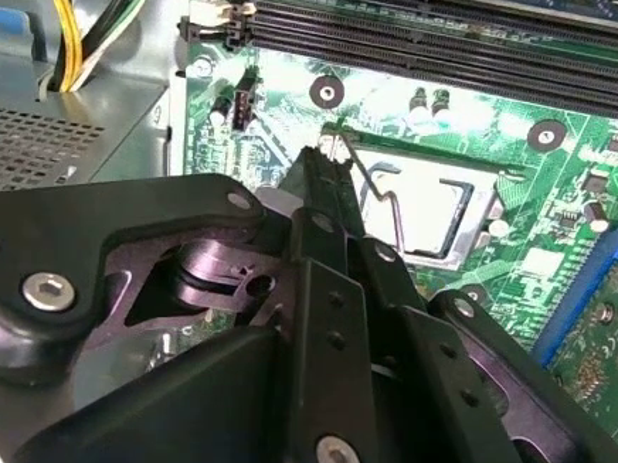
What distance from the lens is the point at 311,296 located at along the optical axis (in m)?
0.093

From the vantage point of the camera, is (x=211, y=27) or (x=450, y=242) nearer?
(x=211, y=27)

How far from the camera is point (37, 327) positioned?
6.4 cm

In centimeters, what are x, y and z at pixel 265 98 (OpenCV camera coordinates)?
(-1.5, -4.7, 19.6)

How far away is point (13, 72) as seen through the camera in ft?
0.640

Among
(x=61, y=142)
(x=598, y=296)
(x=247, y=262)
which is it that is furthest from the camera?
(x=598, y=296)

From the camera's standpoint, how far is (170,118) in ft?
0.704

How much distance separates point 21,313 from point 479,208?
173mm

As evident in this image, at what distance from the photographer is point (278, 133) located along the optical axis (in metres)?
0.204

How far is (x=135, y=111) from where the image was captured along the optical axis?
18.7cm

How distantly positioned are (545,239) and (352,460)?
175 millimetres

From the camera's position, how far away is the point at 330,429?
68 millimetres

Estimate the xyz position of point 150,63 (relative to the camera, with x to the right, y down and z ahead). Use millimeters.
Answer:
(-58, -62, 202)

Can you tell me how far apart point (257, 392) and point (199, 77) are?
0.467 feet

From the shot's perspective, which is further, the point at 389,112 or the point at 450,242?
the point at 450,242

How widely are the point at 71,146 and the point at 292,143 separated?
7.7cm

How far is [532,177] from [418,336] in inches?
4.99

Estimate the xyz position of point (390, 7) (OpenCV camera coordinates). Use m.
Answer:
(0.025, -0.068, 0.170)

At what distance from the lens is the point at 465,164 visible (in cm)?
19.9

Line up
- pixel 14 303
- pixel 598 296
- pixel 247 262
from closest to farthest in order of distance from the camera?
pixel 14 303
pixel 247 262
pixel 598 296

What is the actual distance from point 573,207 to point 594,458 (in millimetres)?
134

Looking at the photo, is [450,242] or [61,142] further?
[450,242]

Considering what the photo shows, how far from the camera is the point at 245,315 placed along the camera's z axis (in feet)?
0.393
